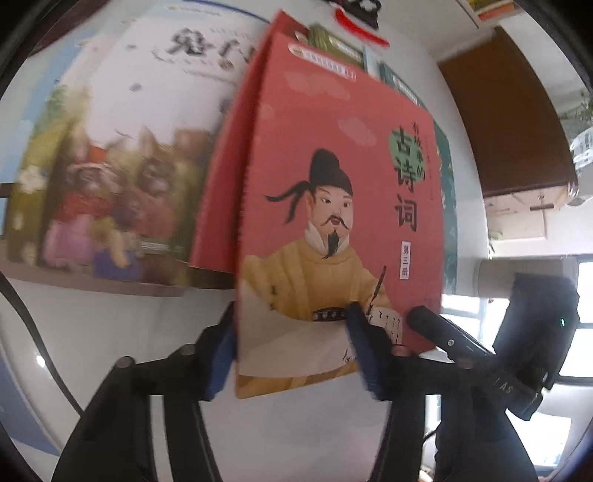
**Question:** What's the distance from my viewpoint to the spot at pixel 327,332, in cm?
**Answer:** 12.1 centimeters

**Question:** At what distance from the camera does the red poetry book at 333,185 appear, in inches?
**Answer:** 4.8 inches

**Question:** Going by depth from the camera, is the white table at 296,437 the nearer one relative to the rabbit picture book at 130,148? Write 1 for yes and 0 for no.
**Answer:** 0

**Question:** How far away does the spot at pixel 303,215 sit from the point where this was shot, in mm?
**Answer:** 115 millimeters

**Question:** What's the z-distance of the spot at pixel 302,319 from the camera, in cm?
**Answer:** 11.4 centimeters

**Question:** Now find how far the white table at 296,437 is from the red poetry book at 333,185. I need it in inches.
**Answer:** 7.7 inches

